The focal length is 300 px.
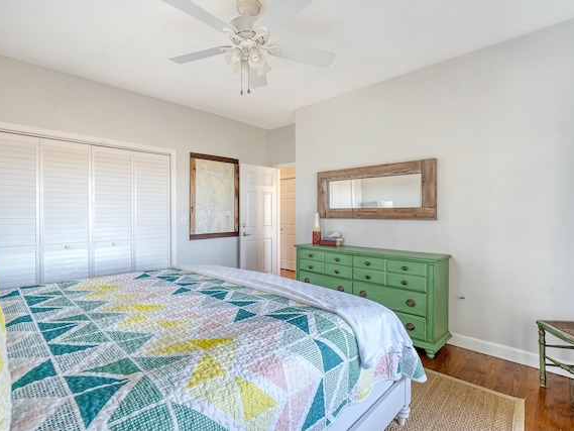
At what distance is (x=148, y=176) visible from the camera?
3.63 m

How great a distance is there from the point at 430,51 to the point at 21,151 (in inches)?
150

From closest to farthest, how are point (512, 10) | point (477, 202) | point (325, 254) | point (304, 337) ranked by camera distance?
1. point (304, 337)
2. point (512, 10)
3. point (477, 202)
4. point (325, 254)

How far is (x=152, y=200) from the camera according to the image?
3669mm

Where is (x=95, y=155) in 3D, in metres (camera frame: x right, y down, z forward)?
(-2.04, -0.63, 3.26)

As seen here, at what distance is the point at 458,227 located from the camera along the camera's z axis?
264 centimetres

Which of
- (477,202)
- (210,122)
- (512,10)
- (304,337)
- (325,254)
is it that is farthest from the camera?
(210,122)

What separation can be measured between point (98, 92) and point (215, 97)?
1210 mm

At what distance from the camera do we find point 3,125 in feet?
9.00

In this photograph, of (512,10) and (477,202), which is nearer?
(512,10)

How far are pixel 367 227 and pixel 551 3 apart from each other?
2224 millimetres

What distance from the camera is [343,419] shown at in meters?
1.26

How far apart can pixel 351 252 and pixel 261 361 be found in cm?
206

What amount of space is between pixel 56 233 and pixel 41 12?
1909 mm

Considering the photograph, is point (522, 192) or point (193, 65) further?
point (193, 65)

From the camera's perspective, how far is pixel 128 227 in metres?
3.48

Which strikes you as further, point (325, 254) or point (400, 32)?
point (325, 254)

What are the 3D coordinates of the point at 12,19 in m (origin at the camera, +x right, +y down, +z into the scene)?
(-1.99, -1.42, 2.23)

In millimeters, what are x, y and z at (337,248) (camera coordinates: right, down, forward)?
(535, 350, 3142)

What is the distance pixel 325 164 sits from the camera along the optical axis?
3688 millimetres

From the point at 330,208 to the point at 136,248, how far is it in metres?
2.32

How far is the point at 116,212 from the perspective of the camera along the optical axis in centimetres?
339

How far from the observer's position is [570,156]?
211 cm
